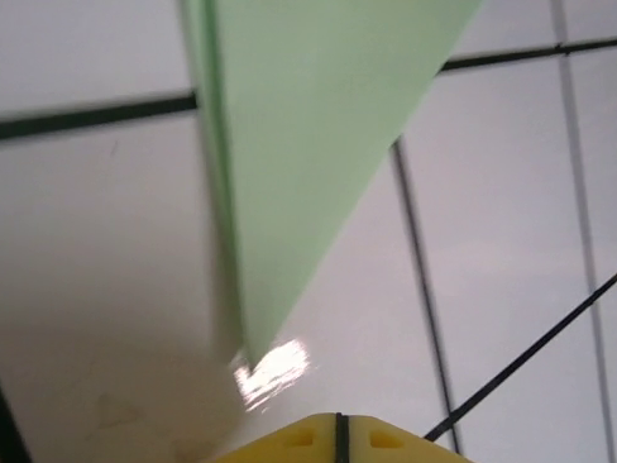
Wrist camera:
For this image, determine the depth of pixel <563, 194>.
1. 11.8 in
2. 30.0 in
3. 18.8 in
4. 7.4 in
4. 7.4 in
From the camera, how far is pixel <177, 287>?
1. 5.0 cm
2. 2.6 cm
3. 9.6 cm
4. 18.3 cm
3. 9.6 cm
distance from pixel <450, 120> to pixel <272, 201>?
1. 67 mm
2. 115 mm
1. 67 mm
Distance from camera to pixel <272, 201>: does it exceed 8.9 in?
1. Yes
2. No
2. No
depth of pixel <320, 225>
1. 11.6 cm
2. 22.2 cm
1. 11.6 cm
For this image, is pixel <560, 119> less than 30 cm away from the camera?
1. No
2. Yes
2. Yes
